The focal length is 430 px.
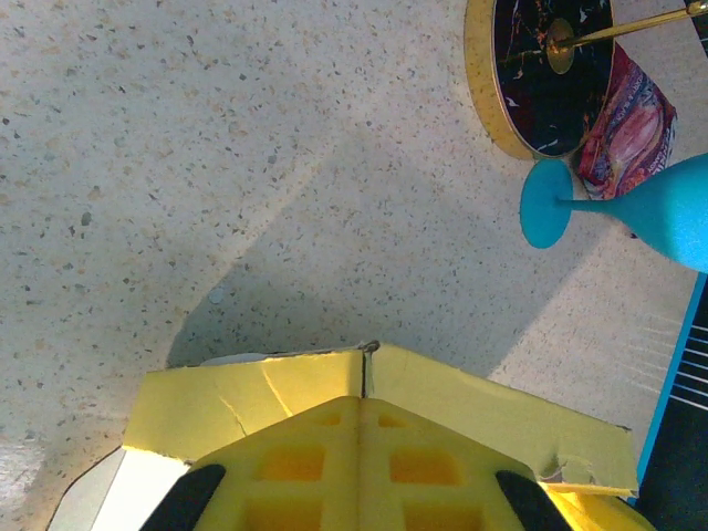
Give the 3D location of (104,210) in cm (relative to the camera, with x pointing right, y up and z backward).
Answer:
(-10.2, 2.2, -17.4)

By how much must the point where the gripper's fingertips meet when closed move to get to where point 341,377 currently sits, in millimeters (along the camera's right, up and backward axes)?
(-4, 7, -11)

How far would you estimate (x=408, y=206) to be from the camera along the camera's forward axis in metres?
0.268

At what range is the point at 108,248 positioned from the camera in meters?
0.177

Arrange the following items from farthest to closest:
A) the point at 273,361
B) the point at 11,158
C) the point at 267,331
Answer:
1. the point at 267,331
2. the point at 11,158
3. the point at 273,361

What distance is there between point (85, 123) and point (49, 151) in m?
0.017

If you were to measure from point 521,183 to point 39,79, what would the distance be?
30.0 cm

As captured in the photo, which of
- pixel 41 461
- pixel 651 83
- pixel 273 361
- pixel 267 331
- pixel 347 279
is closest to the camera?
pixel 273 361

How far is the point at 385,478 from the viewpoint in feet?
0.199

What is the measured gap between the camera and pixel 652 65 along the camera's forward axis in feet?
1.389

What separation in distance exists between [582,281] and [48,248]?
0.420 meters

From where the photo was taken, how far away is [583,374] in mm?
446

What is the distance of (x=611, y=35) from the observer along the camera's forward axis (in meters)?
0.268

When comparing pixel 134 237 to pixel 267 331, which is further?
pixel 267 331

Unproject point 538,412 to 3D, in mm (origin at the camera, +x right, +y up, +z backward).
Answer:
(68, -54, -157)

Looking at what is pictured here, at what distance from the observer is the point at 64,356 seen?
174mm

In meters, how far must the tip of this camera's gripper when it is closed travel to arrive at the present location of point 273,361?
0.040

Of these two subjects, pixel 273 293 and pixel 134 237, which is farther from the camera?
pixel 273 293

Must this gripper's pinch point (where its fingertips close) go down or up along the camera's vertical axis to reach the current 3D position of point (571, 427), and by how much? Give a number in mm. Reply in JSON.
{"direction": "down", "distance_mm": 32}

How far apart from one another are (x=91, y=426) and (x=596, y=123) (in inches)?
15.50

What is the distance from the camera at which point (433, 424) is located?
0.077 meters

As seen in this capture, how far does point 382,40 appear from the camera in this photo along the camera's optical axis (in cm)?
23.7

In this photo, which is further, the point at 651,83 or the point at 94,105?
the point at 651,83

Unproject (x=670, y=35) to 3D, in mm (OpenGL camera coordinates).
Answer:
(323, 233, -435)

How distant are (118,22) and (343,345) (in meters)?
0.189

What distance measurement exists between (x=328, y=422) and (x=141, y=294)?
5.51 inches

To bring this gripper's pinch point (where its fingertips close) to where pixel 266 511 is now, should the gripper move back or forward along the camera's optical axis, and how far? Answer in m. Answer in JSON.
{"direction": "back", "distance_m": 0.035}
